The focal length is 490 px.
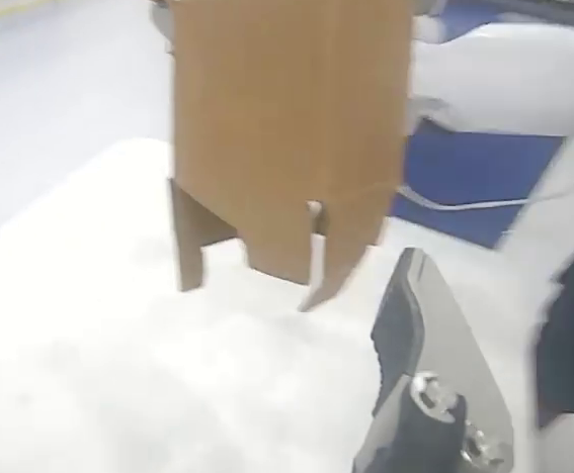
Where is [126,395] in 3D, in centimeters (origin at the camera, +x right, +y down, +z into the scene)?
(-14.0, 14.3, 41.3)

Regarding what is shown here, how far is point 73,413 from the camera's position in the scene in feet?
1.27

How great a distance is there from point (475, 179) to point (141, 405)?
58.9cm

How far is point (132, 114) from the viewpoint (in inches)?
90.61

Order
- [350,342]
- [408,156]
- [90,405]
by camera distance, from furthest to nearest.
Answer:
[408,156] → [350,342] → [90,405]

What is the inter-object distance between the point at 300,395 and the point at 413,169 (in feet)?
1.48

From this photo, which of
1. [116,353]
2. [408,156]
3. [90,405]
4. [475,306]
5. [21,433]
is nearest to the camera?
[21,433]

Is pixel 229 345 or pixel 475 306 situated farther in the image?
pixel 475 306

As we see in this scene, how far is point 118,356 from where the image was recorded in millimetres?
442

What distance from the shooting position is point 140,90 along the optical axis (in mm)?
2523

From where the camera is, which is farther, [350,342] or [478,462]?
[350,342]

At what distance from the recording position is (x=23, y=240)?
0.53 meters

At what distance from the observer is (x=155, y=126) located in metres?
2.25

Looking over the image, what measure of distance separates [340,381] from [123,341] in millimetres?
212

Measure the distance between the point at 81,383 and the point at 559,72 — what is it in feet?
1.52

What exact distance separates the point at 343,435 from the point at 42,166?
5.890ft

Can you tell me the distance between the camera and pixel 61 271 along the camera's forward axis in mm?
506

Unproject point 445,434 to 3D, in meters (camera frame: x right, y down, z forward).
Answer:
(0.024, 0.031, 0.082)

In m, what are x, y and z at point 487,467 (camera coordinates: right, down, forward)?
(0.032, 0.037, 0.087)

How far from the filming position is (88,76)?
254.8 centimetres

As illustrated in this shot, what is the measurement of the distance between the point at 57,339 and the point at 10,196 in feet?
4.85

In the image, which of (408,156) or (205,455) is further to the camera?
(408,156)

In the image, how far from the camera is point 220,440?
1.333 ft
